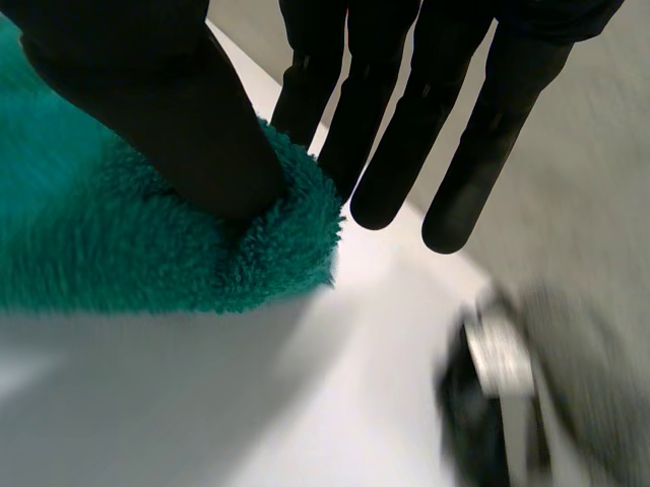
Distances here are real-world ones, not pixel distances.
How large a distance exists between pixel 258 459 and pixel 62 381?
0.281 feet

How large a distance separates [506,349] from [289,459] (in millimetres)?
168

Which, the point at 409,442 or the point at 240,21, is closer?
the point at 409,442

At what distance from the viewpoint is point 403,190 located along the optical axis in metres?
0.140

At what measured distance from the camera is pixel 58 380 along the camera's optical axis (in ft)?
0.485

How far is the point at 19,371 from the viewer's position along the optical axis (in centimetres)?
14.3

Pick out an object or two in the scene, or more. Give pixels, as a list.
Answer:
- towel (123, 245)

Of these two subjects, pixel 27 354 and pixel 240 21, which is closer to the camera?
pixel 27 354

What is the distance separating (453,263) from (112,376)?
0.487m

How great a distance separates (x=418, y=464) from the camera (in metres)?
0.232

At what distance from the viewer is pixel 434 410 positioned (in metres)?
0.278

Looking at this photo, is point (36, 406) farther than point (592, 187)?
No

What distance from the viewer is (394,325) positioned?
0.329 m

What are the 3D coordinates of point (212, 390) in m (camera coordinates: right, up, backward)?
(-0.050, -0.070, -0.185)

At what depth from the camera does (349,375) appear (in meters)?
0.250

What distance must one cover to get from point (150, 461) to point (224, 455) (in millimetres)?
31

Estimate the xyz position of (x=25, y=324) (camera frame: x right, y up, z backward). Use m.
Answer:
(-0.115, -0.033, -0.154)

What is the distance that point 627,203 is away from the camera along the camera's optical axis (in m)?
0.535
